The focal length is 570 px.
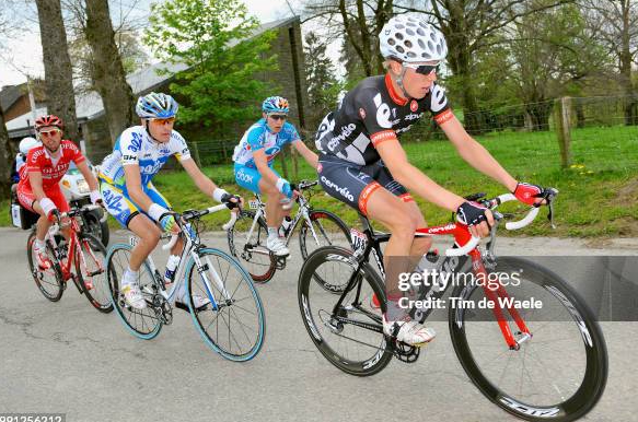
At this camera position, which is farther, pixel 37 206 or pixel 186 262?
pixel 37 206

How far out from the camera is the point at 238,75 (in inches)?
1088

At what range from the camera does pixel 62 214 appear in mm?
5578

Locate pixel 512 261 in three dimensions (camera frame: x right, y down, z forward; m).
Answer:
(0.98, 0.26, 2.85)

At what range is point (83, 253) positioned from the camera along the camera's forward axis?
6.00 m

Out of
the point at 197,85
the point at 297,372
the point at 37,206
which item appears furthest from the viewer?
the point at 197,85

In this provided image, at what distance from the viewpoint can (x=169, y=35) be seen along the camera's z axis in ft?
90.6

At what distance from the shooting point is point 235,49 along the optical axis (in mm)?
28109

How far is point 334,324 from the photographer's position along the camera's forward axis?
13.2 feet

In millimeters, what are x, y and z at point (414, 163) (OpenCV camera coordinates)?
(2316, -1157, 13725)

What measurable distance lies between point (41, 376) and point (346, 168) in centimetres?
286

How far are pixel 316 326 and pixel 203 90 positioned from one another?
25.4 metres

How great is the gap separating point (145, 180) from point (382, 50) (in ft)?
9.06

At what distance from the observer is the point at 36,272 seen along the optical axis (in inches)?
266

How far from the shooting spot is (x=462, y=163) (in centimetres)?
1342

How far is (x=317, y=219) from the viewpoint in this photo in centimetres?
622

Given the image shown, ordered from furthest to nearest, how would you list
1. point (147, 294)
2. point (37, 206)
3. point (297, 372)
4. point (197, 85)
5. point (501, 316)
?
point (197, 85)
point (37, 206)
point (147, 294)
point (297, 372)
point (501, 316)

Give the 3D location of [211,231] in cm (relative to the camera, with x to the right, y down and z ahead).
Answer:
(-194, 37, 1026)

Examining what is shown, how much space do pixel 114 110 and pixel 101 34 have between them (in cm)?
196

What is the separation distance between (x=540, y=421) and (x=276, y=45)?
34330mm

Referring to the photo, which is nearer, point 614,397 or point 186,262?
point 614,397

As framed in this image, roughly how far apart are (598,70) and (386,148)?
38.7m

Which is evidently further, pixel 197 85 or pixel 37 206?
pixel 197 85
